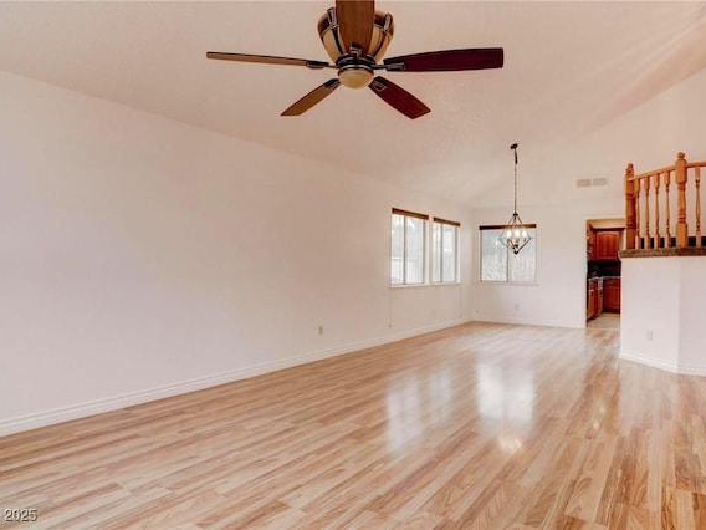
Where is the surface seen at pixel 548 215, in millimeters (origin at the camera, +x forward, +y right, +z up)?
(8820, 4021, 1008)

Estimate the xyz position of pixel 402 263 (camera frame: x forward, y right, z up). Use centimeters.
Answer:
(749, 85, 3)

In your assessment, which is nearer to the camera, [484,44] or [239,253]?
[484,44]

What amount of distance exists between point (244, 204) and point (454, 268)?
568 centimetres

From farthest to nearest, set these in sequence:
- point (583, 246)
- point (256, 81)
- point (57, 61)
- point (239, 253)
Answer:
1. point (583, 246)
2. point (239, 253)
3. point (256, 81)
4. point (57, 61)

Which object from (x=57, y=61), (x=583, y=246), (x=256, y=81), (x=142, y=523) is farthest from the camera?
(x=583, y=246)

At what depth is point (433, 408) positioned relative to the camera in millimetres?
3700

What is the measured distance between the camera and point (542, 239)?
8.89 meters

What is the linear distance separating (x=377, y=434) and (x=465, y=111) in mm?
3844

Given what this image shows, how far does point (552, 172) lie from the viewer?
807cm

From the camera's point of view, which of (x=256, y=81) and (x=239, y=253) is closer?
(x=256, y=81)

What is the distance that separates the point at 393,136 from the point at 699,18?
3.55 metres

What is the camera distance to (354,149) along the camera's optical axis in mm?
5493

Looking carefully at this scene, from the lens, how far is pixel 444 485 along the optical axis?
2398 mm

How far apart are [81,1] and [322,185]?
3294 mm

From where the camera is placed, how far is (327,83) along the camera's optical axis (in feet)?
7.76

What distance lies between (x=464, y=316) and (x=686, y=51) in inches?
230

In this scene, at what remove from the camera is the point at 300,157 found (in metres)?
5.33

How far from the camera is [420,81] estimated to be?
167 inches

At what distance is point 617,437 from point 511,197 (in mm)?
6589

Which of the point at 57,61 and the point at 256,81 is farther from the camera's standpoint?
the point at 256,81

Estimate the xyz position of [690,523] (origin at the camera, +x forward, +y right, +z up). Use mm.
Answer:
(1999, 1584, -1210)

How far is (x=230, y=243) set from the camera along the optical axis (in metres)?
4.57
